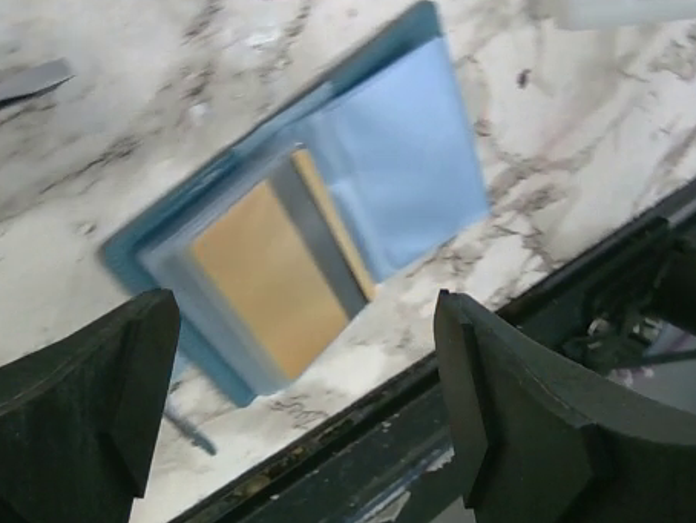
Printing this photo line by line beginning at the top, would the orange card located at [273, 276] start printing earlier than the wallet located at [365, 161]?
No.
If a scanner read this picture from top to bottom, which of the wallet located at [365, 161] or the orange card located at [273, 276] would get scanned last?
The orange card.
